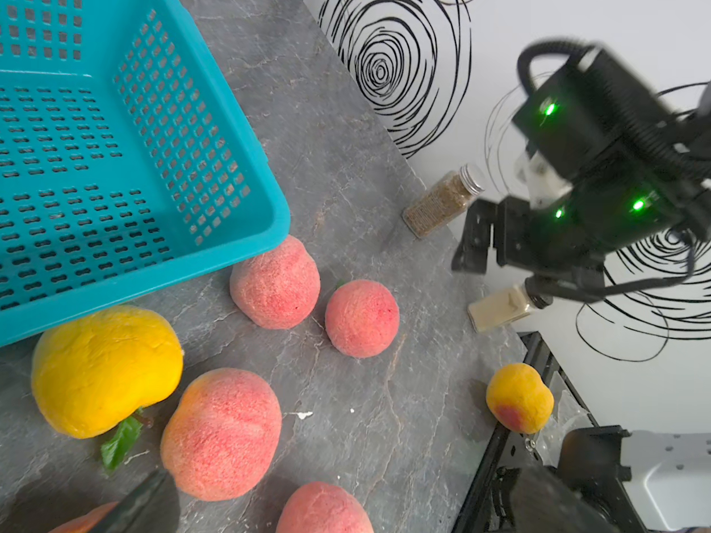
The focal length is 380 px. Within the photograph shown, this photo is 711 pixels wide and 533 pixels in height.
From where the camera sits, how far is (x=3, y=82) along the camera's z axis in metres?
0.291

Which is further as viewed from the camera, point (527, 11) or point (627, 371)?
point (627, 371)

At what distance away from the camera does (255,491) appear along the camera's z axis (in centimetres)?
29.1

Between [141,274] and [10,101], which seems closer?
[141,274]

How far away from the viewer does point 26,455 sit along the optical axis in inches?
8.64

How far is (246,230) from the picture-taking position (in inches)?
11.44

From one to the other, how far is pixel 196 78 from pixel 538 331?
2.129 ft

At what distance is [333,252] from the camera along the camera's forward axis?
45.0cm

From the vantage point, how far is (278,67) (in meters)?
0.530

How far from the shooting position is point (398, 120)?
0.701m

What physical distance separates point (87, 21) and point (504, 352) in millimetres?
620

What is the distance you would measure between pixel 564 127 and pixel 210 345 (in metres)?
0.307

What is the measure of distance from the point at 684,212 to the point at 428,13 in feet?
1.677

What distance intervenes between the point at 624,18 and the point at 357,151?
14.54 inches

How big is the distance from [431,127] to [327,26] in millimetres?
271

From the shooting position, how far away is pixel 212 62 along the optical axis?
0.299 metres

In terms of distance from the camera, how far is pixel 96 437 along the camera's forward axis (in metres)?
0.243

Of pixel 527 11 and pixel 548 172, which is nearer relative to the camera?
pixel 548 172

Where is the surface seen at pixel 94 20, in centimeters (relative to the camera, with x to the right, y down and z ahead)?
(-21.5, -19.0, 30.9)

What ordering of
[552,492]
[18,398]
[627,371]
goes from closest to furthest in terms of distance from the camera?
[552,492] → [18,398] → [627,371]

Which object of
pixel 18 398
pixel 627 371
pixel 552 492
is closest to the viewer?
pixel 552 492

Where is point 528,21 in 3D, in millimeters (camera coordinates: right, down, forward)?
(243, -323, 544)

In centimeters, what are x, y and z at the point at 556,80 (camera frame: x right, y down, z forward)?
(13.2, -11.4, 25.5)
